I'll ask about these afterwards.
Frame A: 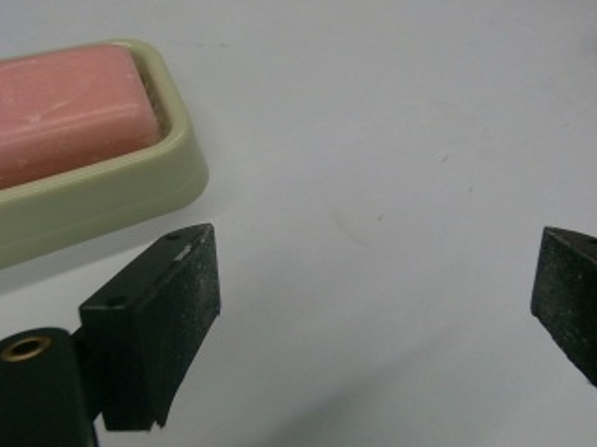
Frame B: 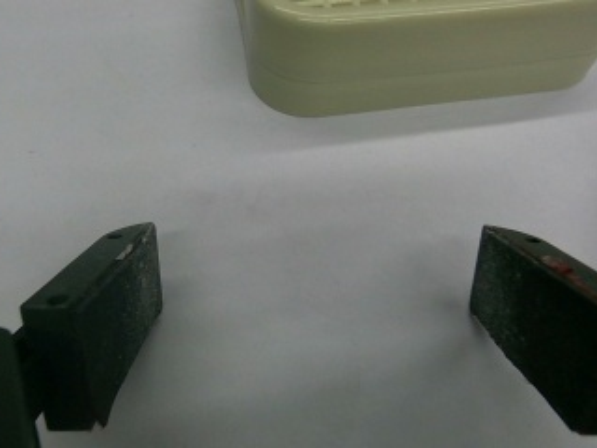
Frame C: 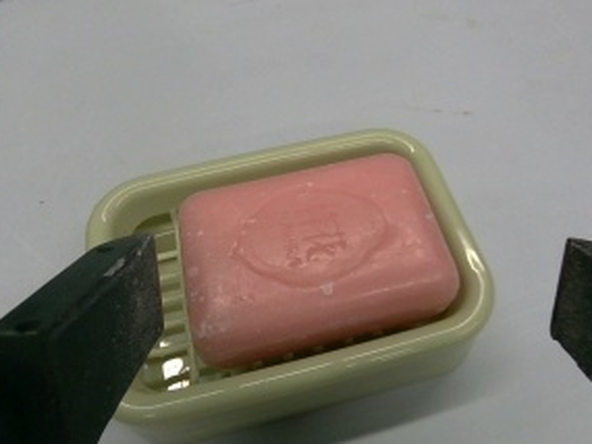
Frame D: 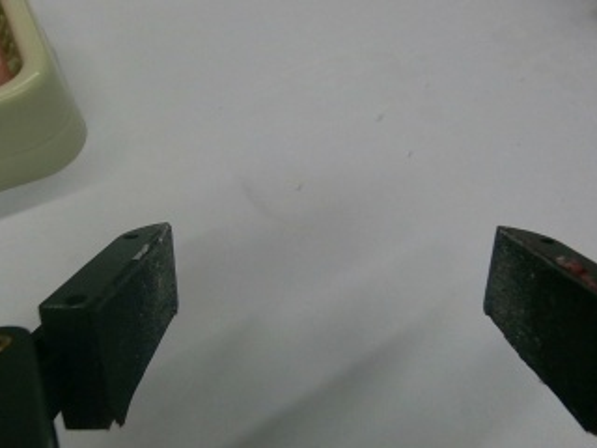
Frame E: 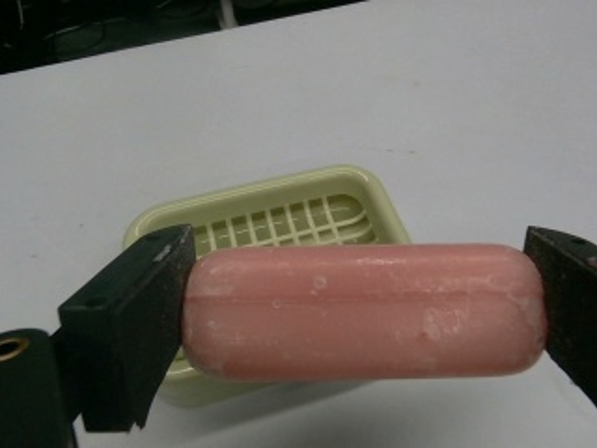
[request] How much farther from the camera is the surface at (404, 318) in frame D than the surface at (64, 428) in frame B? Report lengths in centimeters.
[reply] 7.0
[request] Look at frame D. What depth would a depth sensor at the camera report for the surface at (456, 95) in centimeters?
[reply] 19.4
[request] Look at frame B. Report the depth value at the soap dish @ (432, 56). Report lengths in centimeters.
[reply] 12.2
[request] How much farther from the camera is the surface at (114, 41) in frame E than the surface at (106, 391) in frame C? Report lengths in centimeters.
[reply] 157.3
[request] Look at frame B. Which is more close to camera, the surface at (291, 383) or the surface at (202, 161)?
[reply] surface at (291, 383)
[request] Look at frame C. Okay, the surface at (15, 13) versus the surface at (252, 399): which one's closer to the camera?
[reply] surface at (252, 399)
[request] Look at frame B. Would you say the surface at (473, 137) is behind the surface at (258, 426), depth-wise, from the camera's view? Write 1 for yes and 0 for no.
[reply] 1
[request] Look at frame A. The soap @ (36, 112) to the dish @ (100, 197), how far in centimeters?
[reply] 3.7
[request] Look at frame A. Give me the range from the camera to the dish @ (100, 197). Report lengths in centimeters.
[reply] 16.4
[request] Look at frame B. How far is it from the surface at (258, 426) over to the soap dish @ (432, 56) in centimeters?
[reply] 11.1
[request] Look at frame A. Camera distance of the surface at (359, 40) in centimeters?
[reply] 26.6
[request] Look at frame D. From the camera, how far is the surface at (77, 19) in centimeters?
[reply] 18.6
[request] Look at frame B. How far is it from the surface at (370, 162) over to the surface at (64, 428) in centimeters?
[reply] 10.1
